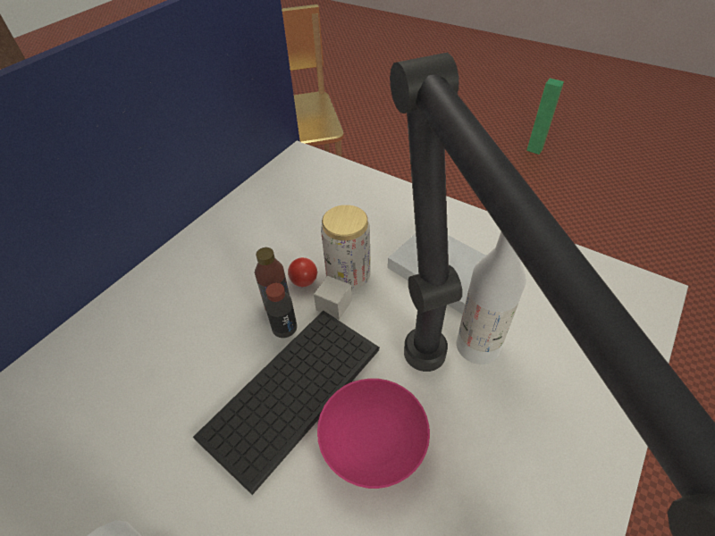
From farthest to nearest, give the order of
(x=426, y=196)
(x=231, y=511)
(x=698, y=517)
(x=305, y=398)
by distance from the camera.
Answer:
(x=305, y=398)
(x=231, y=511)
(x=426, y=196)
(x=698, y=517)

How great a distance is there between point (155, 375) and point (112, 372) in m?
0.078

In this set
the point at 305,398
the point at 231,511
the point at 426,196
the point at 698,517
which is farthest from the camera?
the point at 305,398

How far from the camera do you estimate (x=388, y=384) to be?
2.401ft

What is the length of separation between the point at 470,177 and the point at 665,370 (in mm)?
223

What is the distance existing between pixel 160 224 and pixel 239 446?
512 mm

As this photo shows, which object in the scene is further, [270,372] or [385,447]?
[270,372]

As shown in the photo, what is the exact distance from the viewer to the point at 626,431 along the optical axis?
28.00 inches

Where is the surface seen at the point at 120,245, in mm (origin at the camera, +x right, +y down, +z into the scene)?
(-463, -45, 913)

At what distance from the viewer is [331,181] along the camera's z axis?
3.727 feet

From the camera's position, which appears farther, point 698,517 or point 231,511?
point 231,511

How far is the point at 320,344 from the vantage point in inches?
31.99

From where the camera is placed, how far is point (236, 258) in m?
0.974

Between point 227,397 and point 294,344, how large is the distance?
0.455 ft

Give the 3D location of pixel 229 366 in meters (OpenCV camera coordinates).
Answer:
(-0.221, 0.170, 0.804)

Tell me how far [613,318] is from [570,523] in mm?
443

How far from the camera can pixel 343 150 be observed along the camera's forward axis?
2747 mm

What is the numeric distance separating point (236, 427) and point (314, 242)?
42.3cm

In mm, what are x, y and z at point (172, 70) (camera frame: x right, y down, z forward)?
(-339, -362, 855)

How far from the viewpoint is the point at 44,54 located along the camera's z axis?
2.236 ft

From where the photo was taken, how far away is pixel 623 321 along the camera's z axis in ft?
1.081

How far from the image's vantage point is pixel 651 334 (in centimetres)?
82.3

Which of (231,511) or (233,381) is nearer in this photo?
(231,511)
